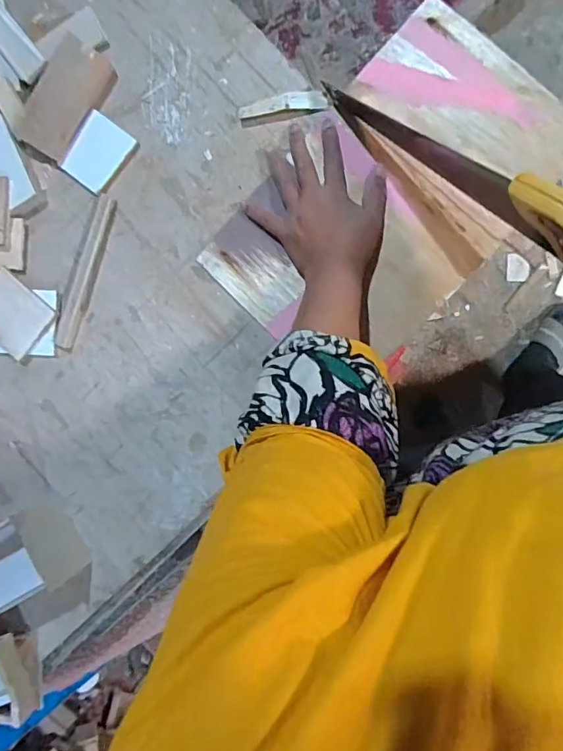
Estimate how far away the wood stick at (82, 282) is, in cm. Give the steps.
Edge pixels: (109, 197), (60, 350)
Actual size ≈ 18.3 cm
Size in pixels = sqrt((109 - 60)^2 + (350 - 197)^2) = 161 px
Focal length ≈ 490 px
Depth = focal length * actual size / size in pixels = 490 * 18.3 / 161 = 55.7 cm
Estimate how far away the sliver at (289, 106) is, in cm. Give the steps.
Edge pixels: (237, 116), (326, 97)
Actual size ≈ 9.6 cm
Size in pixels = sqrt((326 - 237)^2 + (116 - 97)^2) = 91 px
Depth = focal length * actual size / size in pixels = 490 * 9.6 / 91 = 51.7 cm
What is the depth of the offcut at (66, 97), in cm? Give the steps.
Edge pixels: (97, 52), (34, 150)
Actual size ≈ 12.8 cm
Size in pixels = sqrt((97 - 34)^2 + (150 - 52)^2) = 117 px
Depth = focal length * actual size / size in pixels = 490 * 12.8 / 117 = 53.6 cm
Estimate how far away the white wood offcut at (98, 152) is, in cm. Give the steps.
Edge pixels: (117, 125), (75, 181)
Actual size ≈ 7.7 cm
Size in pixels = sqrt((117 - 75)^2 + (181 - 125)^2) = 70 px
Depth = focal length * actual size / size in pixels = 490 * 7.7 / 70 = 53.9 cm
